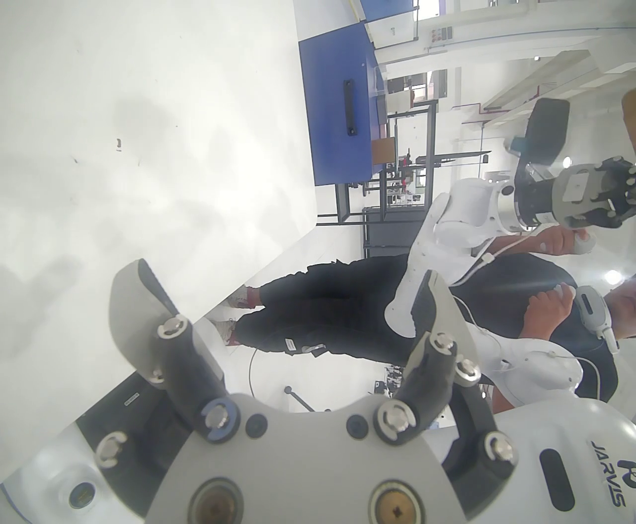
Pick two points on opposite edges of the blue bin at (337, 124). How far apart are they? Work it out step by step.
Physical size: about 40.4 cm
Edge pixels: (337, 29), (355, 182)
Size in the image = sqrt((355 - 337)^2 + (182 - 29)^2) = 154 px
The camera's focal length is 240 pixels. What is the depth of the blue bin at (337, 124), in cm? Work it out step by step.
Distance = focal length * physical size / size in the image = 240 * 40.4 / 154 = 63.0 cm
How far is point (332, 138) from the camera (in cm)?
68.8
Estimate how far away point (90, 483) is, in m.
0.42
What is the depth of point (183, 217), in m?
0.28
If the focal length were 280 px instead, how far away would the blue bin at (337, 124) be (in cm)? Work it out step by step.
Distance = focal length * physical size / size in the image = 280 * 40.4 / 154 = 73.5 cm
